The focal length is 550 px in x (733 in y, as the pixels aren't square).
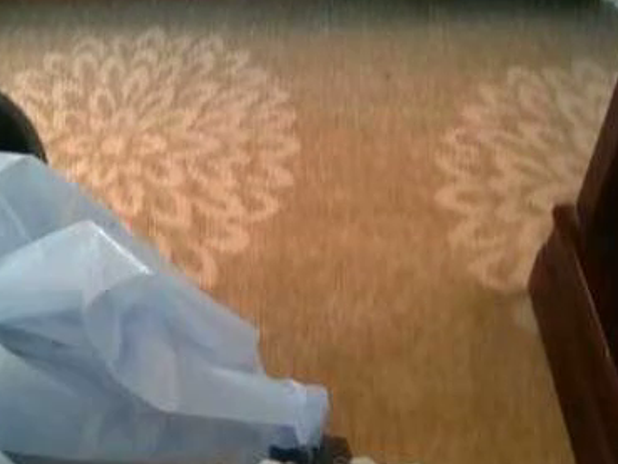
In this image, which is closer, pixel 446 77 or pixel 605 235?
pixel 605 235

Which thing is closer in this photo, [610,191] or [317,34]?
[610,191]

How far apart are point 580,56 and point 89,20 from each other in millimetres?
707

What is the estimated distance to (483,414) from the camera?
1.447ft

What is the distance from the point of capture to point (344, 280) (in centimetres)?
52.5

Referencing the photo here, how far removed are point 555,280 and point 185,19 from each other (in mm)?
606

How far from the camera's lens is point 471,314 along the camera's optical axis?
0.501 metres

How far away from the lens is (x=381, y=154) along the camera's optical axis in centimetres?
63.7

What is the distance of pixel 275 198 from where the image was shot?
0.593m

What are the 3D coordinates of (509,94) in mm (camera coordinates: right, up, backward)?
(249, 127, -706)

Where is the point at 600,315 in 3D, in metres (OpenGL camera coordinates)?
(0.208, -0.046, -0.402)

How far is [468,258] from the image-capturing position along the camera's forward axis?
0.541 meters

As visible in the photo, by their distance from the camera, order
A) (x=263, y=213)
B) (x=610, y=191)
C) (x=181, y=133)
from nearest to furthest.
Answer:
(x=610, y=191) < (x=263, y=213) < (x=181, y=133)

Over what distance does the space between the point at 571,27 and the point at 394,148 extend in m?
0.342

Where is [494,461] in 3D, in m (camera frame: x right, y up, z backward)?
(0.141, -0.131, -0.417)

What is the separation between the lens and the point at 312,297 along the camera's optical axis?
512 millimetres

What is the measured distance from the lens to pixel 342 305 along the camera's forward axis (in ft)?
1.662

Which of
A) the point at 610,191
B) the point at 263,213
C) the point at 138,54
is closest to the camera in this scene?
the point at 610,191

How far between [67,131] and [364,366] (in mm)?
442

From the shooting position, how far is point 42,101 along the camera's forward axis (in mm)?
708

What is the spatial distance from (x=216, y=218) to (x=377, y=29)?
1.200 feet

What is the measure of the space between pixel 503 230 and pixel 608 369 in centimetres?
19.6

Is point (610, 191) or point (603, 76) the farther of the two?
point (603, 76)
